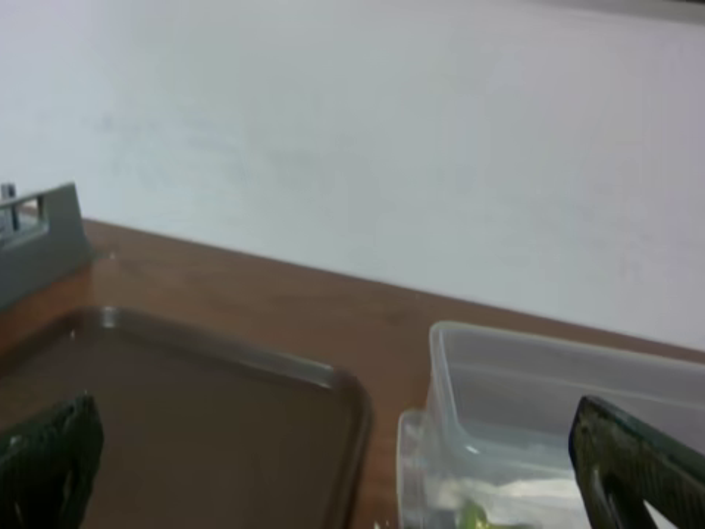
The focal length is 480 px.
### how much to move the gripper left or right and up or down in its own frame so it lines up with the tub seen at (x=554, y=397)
right by 17.2 cm, down by 17.5 cm

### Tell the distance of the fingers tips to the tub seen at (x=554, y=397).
~32.9 cm

